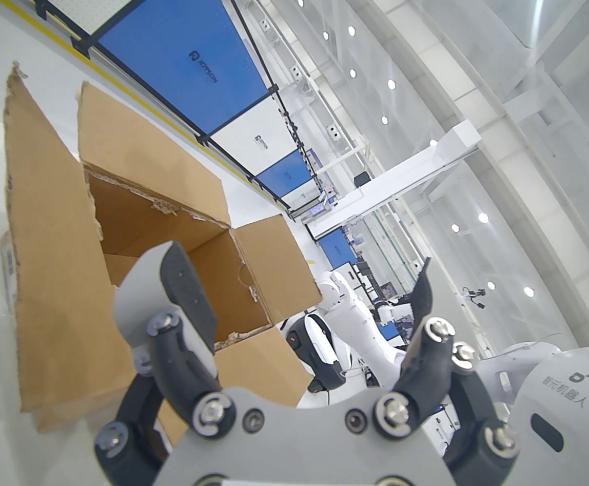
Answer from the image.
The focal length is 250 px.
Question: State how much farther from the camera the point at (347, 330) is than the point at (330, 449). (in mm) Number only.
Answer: 583

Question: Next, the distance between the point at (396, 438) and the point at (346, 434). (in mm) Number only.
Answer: 11

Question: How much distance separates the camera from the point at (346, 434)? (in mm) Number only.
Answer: 53

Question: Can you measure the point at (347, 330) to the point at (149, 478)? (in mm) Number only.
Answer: 625

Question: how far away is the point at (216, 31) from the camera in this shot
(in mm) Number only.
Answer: 2013

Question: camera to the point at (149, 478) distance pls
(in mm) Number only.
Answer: 59

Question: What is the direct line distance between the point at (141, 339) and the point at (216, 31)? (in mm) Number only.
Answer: 2706

